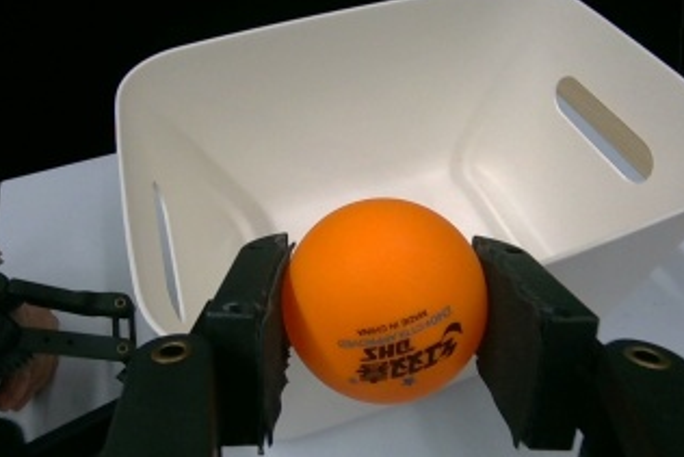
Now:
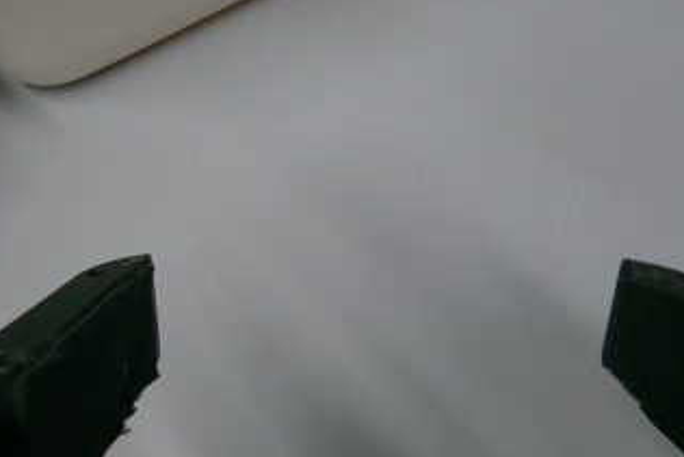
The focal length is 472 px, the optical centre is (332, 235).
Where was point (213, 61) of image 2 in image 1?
[407, 452]
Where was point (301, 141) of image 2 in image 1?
out of view
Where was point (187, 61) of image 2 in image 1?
[384, 440]
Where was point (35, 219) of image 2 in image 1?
out of view
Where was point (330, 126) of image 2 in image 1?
out of view
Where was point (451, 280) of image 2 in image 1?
out of view
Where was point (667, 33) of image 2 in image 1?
out of view
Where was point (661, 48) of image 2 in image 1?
out of view
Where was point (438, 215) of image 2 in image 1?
out of view
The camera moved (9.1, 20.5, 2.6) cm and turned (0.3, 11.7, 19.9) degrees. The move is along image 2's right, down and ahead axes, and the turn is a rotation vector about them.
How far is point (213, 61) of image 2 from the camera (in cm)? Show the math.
In image 1: (407, 452)
Lens distortion: small
Corrected for the turn = (407, 452) rotated by (-0.3, -11.7, -19.9) degrees = (380, 428)
Parallax in y = 428 - 61 = 367 px
Pixels from centre = 428 - 235 = 193 px
Depth = (focal length * move down - pixels from centre * move ahead) / parallax = (472 * 20.5 - 193 * 2.6) / 367 = (9676 - 501.8) / 367 = 9174.2 / 367 = 25.0 cm
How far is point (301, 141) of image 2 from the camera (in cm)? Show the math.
In image 1: out of view, so can't triangulate
Estimated depth: about 20.8 cm
